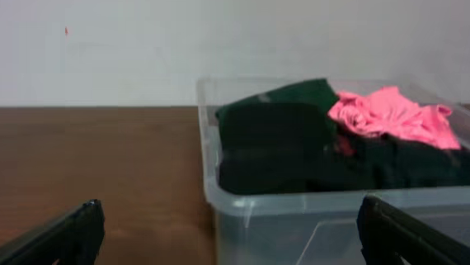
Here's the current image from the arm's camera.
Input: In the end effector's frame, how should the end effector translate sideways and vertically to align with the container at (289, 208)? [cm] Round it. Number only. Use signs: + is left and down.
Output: (-5, 8)
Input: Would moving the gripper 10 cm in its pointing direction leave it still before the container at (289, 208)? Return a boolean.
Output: False
